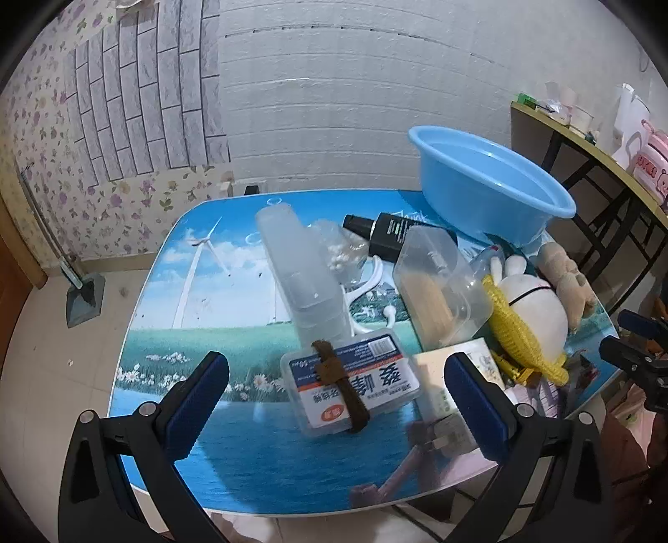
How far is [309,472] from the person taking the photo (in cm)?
12.1

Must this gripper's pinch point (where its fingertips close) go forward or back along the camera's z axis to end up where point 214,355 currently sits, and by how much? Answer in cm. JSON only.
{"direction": "back", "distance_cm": 3.5}

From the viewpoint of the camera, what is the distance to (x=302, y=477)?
0.391 feet

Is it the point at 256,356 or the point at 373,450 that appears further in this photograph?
the point at 256,356

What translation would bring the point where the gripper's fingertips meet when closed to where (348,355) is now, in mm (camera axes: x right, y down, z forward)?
(8, 11, 18)

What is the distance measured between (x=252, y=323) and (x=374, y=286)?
10.9 centimetres

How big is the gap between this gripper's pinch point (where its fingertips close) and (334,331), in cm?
2.7

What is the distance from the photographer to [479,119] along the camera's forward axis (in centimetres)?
60.1

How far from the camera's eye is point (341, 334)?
0.163 metres

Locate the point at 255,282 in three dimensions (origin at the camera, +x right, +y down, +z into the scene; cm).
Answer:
(-7.2, 0.4, 22.5)

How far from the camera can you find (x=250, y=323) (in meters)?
0.195

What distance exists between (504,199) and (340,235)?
0.173 m

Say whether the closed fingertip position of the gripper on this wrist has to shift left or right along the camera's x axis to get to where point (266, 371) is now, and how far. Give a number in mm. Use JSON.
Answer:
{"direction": "left", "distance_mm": 48}

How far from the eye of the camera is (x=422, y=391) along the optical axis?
5.58 inches

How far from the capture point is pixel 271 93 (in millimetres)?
538

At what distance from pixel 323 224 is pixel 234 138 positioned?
62.6cm

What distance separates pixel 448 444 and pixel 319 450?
0.261 feet

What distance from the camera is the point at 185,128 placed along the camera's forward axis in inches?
22.21

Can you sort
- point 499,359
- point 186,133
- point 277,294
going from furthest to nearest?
point 186,133 → point 277,294 → point 499,359

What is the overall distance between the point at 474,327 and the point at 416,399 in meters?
0.063

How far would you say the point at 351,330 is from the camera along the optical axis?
17.5 centimetres

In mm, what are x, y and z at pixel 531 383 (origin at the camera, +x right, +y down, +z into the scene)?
(167, 89, 157)

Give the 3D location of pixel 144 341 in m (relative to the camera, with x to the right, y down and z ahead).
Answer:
(-0.166, 0.054, 0.173)

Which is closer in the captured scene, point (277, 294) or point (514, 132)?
point (277, 294)

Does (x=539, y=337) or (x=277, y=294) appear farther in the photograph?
(x=277, y=294)

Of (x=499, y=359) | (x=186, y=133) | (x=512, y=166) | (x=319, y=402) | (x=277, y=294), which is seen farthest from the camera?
(x=186, y=133)

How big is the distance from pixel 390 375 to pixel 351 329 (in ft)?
0.147
